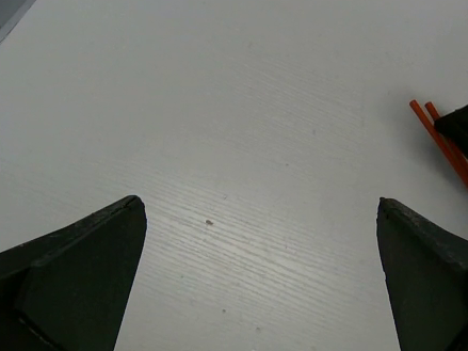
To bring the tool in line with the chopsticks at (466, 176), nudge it right.
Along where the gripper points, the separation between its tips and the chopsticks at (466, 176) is 214 mm.
